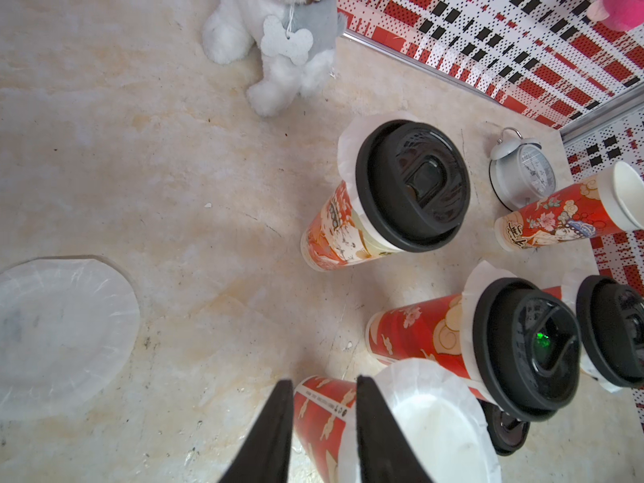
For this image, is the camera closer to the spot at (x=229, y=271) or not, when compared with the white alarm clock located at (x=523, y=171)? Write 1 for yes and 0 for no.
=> 1
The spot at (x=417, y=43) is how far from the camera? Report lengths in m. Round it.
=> About 0.54 m from the camera.
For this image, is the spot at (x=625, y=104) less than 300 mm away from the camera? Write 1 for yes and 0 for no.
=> 0
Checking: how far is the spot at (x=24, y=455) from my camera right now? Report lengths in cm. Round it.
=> Around 20 cm.
